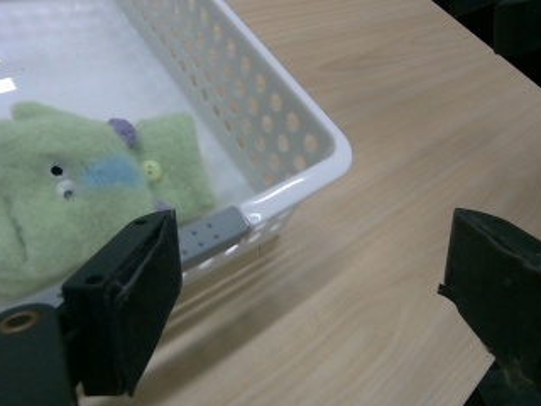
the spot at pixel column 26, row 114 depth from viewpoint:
0.179 m
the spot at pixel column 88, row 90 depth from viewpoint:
0.252 m
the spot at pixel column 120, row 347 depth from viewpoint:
0.066 m
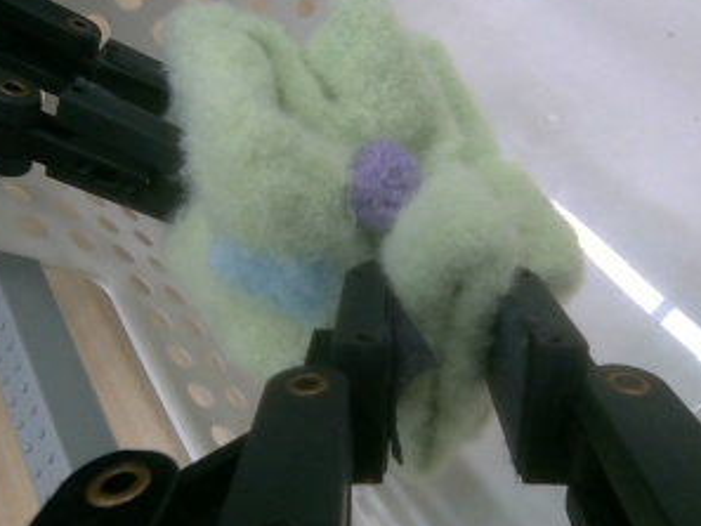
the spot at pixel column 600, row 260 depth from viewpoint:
0.152 m
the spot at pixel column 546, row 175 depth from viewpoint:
0.166 m
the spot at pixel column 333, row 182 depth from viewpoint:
0.089 m
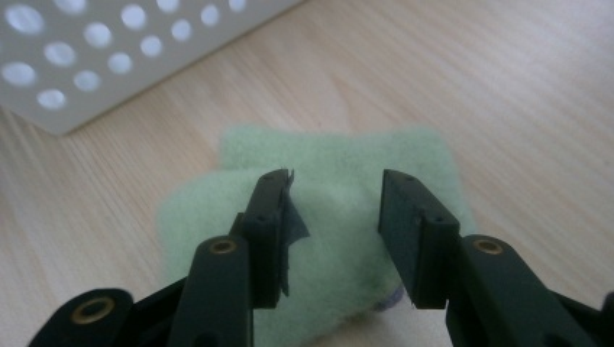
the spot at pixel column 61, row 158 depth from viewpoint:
0.143 m
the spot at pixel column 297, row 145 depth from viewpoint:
0.131 m
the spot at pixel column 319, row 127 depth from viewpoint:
0.149 m
